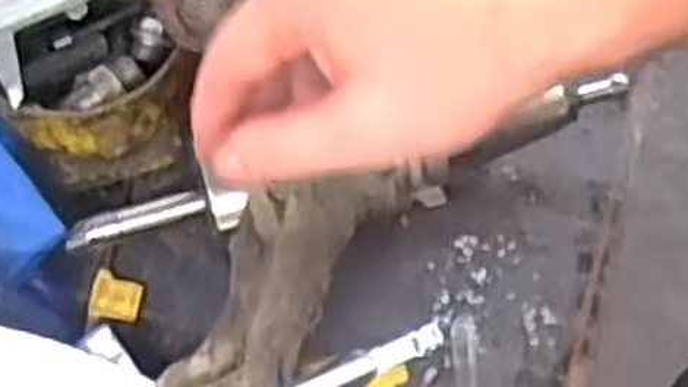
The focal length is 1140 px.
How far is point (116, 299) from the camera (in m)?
0.55
